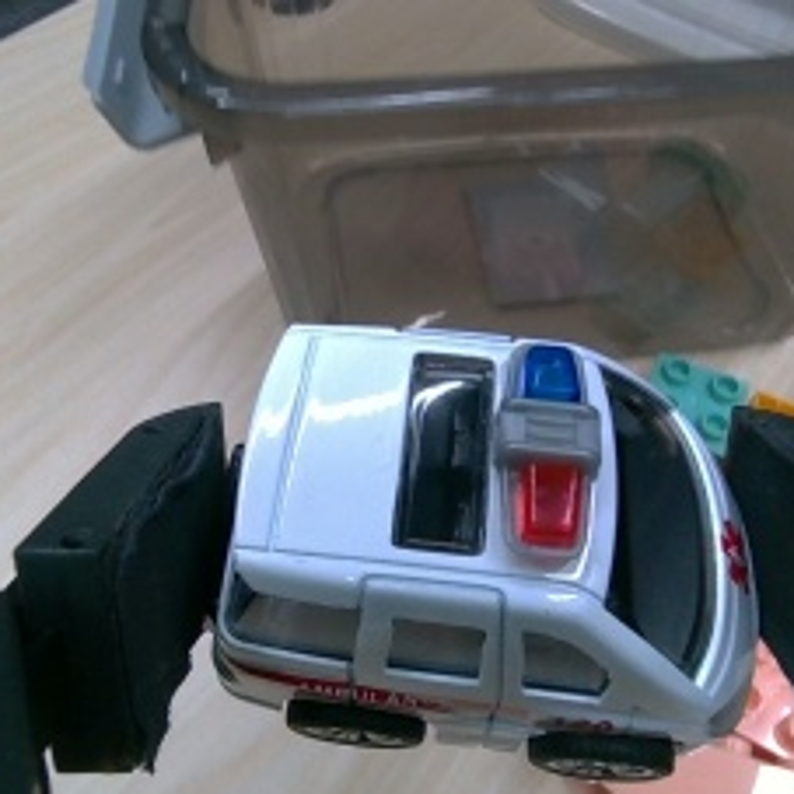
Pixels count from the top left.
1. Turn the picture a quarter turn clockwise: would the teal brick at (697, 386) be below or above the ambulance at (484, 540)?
below
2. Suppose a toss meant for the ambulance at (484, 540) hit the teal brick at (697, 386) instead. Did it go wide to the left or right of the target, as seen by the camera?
right
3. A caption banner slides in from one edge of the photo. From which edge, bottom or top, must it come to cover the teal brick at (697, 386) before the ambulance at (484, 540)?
top
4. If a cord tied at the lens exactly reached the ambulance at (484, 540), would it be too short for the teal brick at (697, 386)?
yes
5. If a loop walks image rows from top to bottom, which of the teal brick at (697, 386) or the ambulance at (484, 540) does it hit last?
the ambulance
